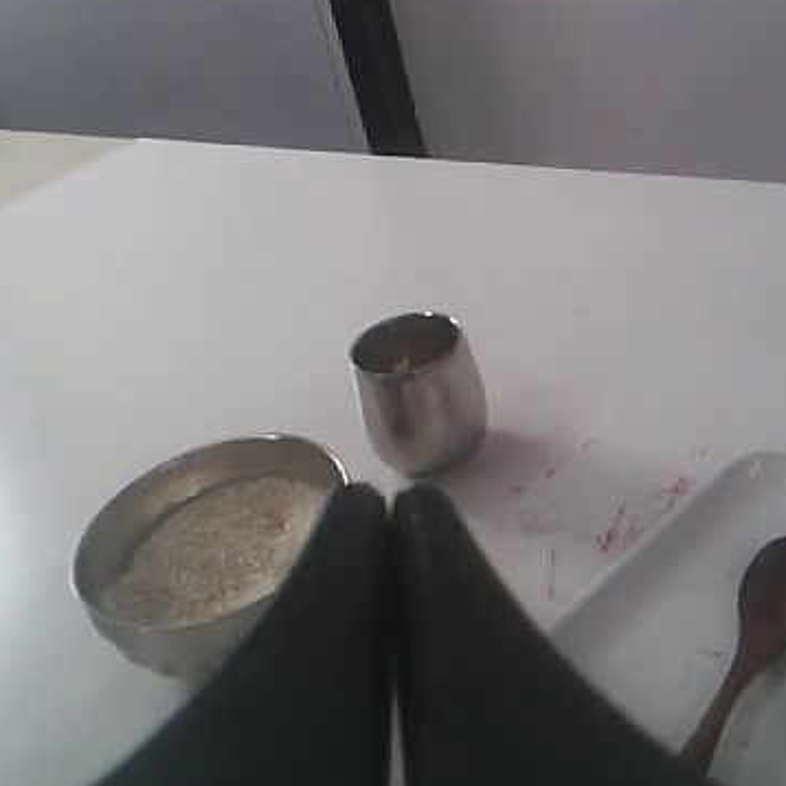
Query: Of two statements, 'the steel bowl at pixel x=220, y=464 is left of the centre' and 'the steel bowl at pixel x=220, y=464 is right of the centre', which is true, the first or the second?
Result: the first
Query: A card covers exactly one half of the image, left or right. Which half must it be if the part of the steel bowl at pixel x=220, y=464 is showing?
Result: right
